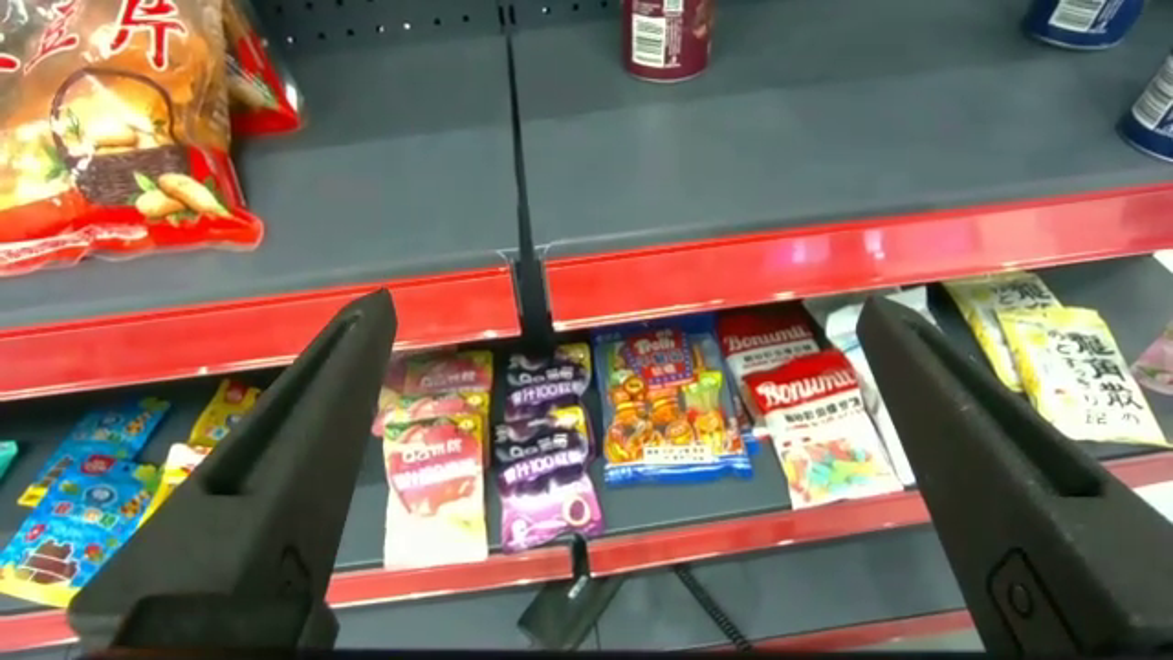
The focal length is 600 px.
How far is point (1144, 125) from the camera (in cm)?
34.5
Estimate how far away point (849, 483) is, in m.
0.65
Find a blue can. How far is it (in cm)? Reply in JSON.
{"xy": [1060, 30], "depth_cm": 42.7}
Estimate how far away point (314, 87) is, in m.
0.47
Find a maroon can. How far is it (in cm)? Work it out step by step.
Pixel: (669, 63)
Edge pixels: (624, 41), (710, 41)
Size in pixels = 710 - 624 = 86 px
Physical size ≈ 6.1 cm
Distance = focal length * physical size / size in pixels = 600 * 6.1 / 86 = 42.6 cm
